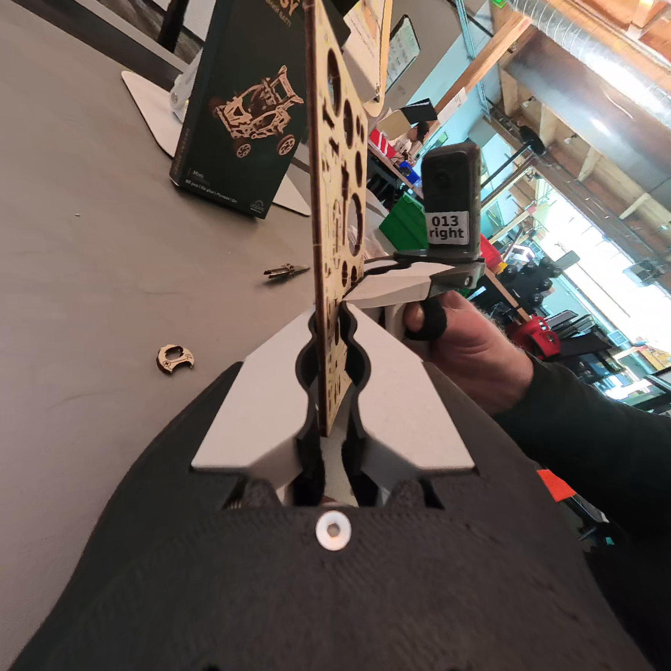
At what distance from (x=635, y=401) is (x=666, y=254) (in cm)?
261.6

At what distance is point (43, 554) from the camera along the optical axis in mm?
90

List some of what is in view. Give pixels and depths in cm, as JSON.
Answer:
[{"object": "grey tabletop", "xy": [91, 254], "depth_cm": 16.2}, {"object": "plywood sheet", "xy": [336, 225], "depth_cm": 12.8}]

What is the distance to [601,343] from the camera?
7.496ft

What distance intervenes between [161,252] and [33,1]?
341 millimetres

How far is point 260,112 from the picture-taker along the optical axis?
24.6 centimetres

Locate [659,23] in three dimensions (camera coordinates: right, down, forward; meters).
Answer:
(3.224, -3.099, 2.800)

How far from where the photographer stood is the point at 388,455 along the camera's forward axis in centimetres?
6.6

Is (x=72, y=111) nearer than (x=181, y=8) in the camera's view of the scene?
Yes

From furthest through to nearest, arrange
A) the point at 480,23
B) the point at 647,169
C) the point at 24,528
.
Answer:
the point at 480,23, the point at 647,169, the point at 24,528

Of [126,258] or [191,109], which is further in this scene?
[191,109]

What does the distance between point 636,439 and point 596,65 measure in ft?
14.999

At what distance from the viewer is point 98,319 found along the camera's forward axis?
144 millimetres

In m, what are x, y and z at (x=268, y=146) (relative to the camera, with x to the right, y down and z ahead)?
(-0.064, -0.180, 0.267)

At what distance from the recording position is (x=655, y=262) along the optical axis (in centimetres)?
465.4

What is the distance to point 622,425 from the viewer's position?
9.84 inches

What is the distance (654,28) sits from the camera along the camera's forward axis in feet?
9.340

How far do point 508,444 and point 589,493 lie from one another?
1.004ft
